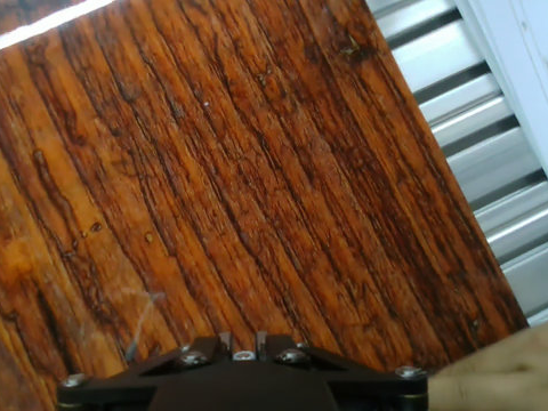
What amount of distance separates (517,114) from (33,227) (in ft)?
1.03

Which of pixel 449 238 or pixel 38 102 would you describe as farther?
pixel 449 238

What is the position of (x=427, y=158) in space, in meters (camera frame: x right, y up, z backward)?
(0.098, 0.030, -0.335)

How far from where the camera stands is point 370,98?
33.4 cm

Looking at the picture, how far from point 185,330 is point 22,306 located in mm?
99

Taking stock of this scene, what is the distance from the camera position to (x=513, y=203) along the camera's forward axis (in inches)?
13.37

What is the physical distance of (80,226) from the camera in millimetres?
312

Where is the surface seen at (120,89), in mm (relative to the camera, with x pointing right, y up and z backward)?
(-96, 72, -318)

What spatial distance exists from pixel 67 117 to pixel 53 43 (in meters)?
0.05

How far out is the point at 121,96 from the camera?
31.8 centimetres

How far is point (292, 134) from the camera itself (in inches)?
12.94

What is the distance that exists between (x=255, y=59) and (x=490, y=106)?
0.15m

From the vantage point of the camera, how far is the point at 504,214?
339 millimetres

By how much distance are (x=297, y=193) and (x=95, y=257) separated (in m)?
0.13

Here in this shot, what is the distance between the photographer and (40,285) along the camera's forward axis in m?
0.31

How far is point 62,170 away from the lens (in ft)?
1.03

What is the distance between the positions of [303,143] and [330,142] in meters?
0.02

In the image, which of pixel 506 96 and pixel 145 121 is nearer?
pixel 145 121

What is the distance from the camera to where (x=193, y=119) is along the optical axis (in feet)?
1.05

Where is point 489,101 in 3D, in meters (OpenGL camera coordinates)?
(0.139, 0.068, -0.341)
